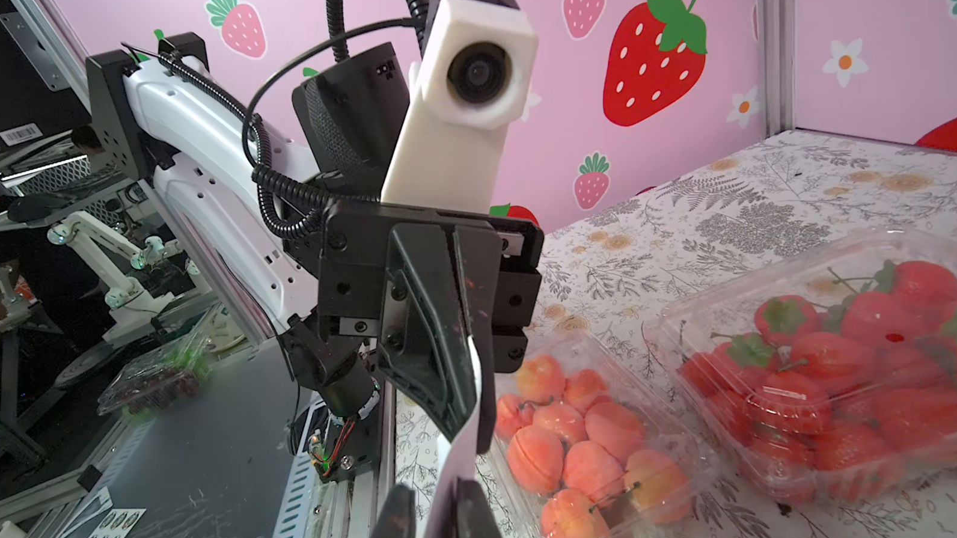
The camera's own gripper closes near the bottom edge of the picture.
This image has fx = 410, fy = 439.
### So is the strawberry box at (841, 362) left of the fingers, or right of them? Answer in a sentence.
Pretty sure it's right.

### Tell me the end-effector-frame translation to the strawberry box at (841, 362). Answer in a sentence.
You'd move 26.9 cm right, 7.8 cm down and 15.5 cm forward.

